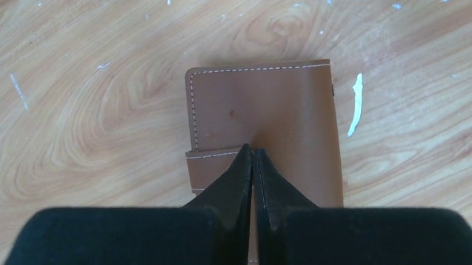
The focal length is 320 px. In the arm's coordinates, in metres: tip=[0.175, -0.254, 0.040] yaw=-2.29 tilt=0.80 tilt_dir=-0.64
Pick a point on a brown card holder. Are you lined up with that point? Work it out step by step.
Brown card holder: at (258, 104)
Going straight down, the gripper lands at: (260, 143)
Offset right in the image ≈ 0.001 m
Offset up in the image ≈ 0.023 m
Image right, in the arm's axes = (cos(yaw), sin(yaw)) = (cos(-2.29), sin(-2.29)) = (-0.659, -0.752)
Image up, in the arm's axes = (-sin(yaw), cos(yaw)) = (0.752, -0.659)
Move = offset right · image right + offset up · image up = 0.001 · (-0.659, -0.752) + 0.023 · (0.752, -0.659) = (0.017, -0.016) m
New position = tip + move = (0.175, -0.254) + (0.017, -0.016) = (0.192, -0.270) m
Length of the move = √(0.017² + (-0.016)²) = 0.023 m
Lined up (within 0.02 m)? 0.023 ≥ 0.02, so no
